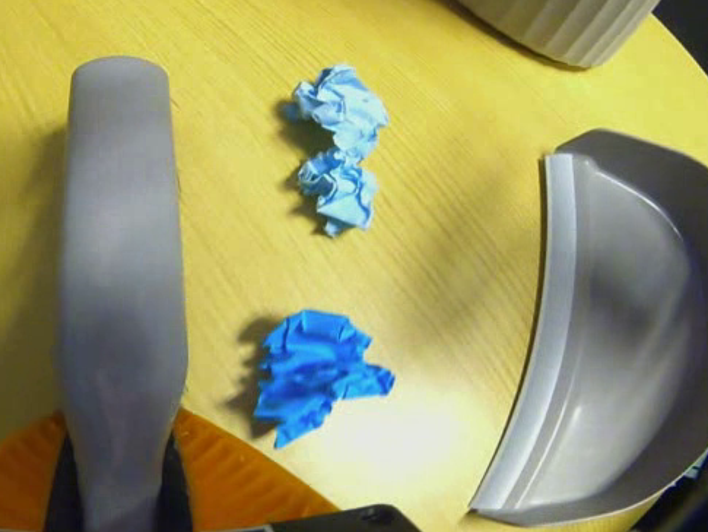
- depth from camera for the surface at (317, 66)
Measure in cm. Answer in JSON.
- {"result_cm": 21.3}
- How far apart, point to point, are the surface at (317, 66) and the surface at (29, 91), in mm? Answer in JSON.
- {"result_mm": 140}
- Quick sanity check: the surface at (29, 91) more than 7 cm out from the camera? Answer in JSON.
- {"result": true}
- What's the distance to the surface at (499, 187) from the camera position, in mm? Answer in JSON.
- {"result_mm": 230}
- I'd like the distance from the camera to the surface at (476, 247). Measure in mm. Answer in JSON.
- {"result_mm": 212}
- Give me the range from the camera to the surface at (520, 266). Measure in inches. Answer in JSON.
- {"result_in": 8.7}
